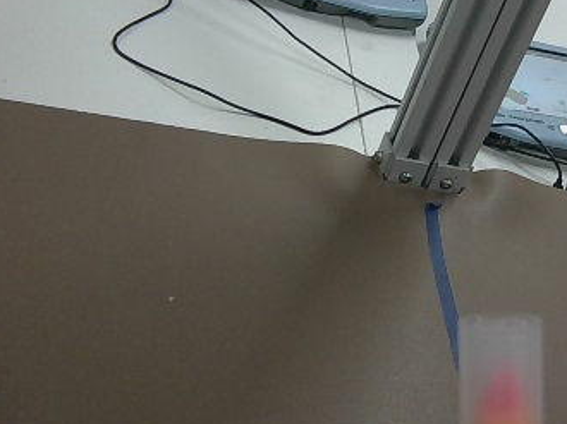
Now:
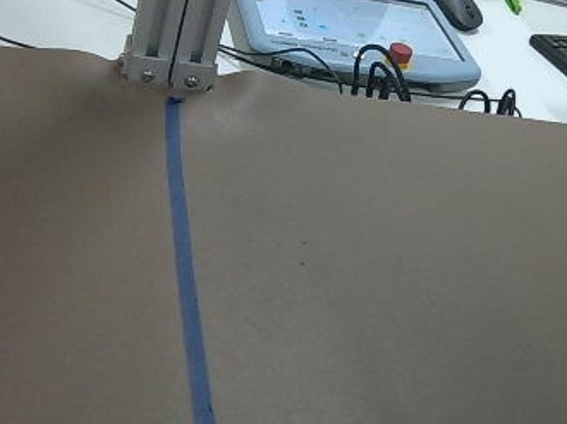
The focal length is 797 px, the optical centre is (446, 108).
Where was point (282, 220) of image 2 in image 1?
[557, 357]
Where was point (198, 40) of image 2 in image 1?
[458, 144]
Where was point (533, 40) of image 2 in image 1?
out of view
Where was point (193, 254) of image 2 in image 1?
hidden
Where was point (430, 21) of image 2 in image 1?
out of view
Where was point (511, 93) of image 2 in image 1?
out of view
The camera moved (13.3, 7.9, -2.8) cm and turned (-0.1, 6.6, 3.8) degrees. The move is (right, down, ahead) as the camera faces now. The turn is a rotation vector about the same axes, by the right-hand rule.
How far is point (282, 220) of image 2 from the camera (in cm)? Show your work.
In image 1: (557, 357)
Lens distortion: small
Corrected for the turn = (557, 357) rotated by (0.1, -6.6, -3.8) degrees = (480, 348)
Disparity in x = 480 − 282 = 198 px
Pixels from centre = 480 − 446 = 34 px
Depth = (focal length × move right − pixels from centre × move ahead) / disparity = (797 × 13.3 − 34 × (-2.8)) / 198 = (10600.1 − (-95.2)) / 198 = 10695.3 / 198 = 54.0 cm
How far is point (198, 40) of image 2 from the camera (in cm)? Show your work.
In image 1: (458, 144)
Lens distortion: small
Corrected for the turn = (458, 144) rotated by (0.1, -6.6, -3.8) degrees = (368, 145)
Disparity in x = 368 − 198 = 170 px
Pixels from centre = 368 − 446 = -78 px
Depth = (focal length × move right − pixels from centre × move ahead) / disparity = (797 × 13.3 − (-78) × (-2.8)) / 170 = (10600.1 − 218.4) / 170 = 10381.7 / 170 = 61.1 cm
